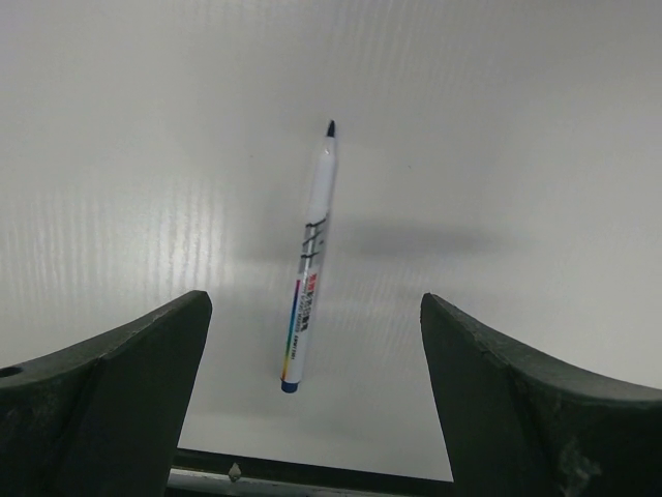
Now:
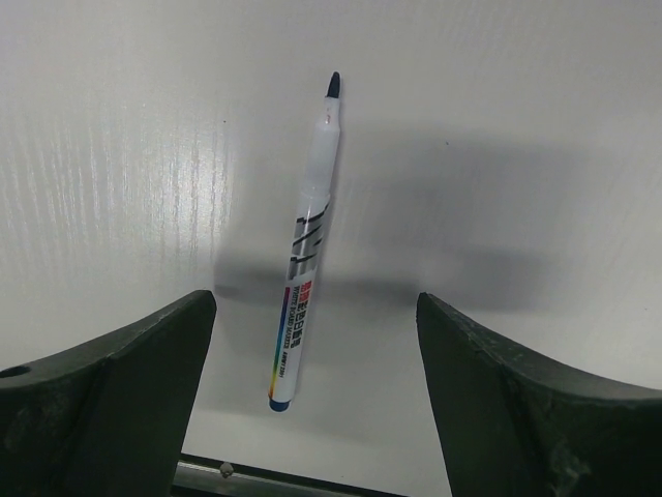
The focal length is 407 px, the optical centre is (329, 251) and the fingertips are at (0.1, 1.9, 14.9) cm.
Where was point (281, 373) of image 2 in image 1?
[293, 355]
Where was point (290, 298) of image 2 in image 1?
[300, 288]
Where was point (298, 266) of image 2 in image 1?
[306, 261]
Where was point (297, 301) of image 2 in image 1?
[306, 290]
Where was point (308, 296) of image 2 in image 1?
[314, 287]
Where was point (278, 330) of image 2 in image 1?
[290, 317]
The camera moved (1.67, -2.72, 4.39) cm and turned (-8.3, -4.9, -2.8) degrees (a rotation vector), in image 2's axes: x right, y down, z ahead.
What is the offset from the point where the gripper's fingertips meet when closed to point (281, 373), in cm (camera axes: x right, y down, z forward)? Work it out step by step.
Match in image 1: (293, 355)
Lens distortion: small
Corrected for the turn = (293, 355) rotated by (8.3, 4.9, 2.8) degrees = (325, 293)
Shift in y = 293 - 373 = -80 px
Pixels from centre = 293 - 251 = 42 px
Depth = (focal length · move down - pixels from centre · move ahead) / shift = (407 · (-2.72) - 42 · 4.39) / (-80) = (-1107.04 - 184.38) / (-80) = -1291.42 / (-80) = 16.1 cm
Right of the camera = (x - centre x) · depth / focal length = (281 - 329) · 16.1 / 407 = -1.9 cm
Down from the camera = (y - centre y) · depth / focal length = (373 - 251) · 16.1 / 407 = 4.8 cm
From the fingertips = (right, down, depth) - fingertips = (-1.9, 4.8, 16.1) - (0.1, 1.9, 14.9) = (-2.0, 2.9, 1.2) cm
Between the fingers? no
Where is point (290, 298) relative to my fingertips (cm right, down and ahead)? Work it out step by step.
Match in image 1: (300, 288)
Lens distortion: small
Corrected for the turn = (300, 288) rotated by (8.3, 4.9, 2.8) degrees = (335, 228)
Shift in y = 228 - 298 = -70 px
Pixels from centre = 228 - 251 = -23 px
Depth = (focal length · move down - pixels from centre · move ahead) / shift = (407 · (-2.72) - (-23) · 4.39) / (-70) = (-1107.04 - (-100.97)) / (-70) = -1006.07 / (-70) = 14.4 cm
Right of the camera = (x - centre x) · depth / focal length = (290 - 329) · 14.4 / 407 = -1.4 cm
Down from the camera = (y - centre y) · depth / focal length = (298 - 251) · 14.4 / 407 = 1.7 cm
From the fingertips = (right, down, depth) - fingertips = (-1.4, 1.7, 14.4) - (0.1, 1.9, 14.9) = (-1.5, -0.2, -0.5) cm
Between the fingers? yes
